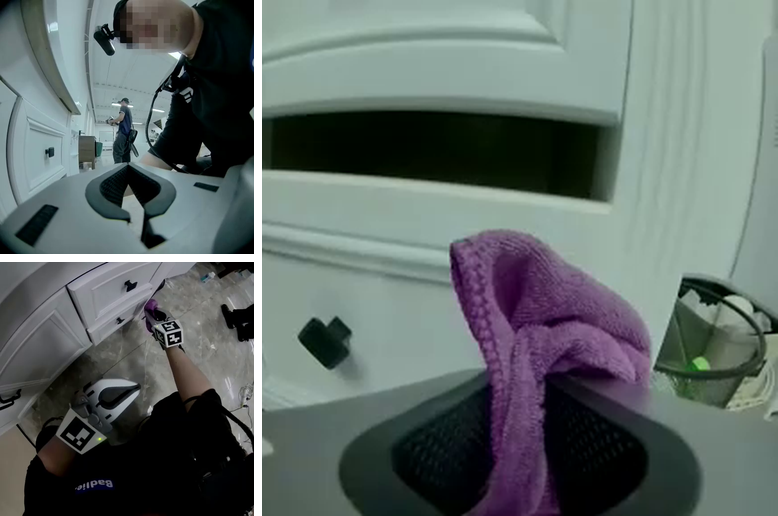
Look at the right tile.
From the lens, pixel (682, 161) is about 5 in away.
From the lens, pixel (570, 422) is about 3 in away.
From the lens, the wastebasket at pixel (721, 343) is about 11 in away.
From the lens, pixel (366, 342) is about 6 in away.
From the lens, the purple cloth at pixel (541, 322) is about 4 in away.
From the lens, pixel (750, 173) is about 19 in away.
